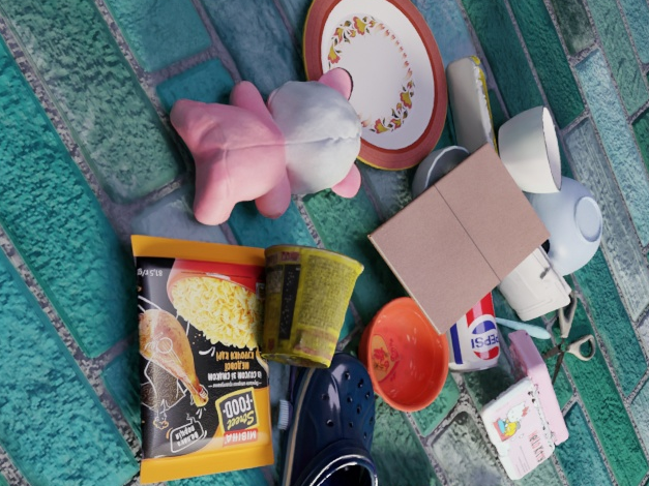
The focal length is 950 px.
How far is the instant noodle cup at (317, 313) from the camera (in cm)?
94.6
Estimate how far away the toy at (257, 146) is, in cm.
95.9
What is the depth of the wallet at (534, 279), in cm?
125.6
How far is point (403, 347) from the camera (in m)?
1.064
